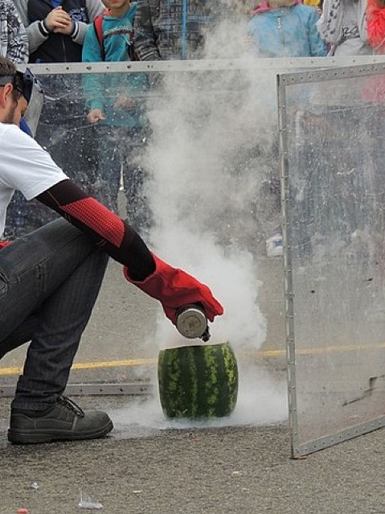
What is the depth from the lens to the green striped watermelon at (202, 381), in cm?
899.6
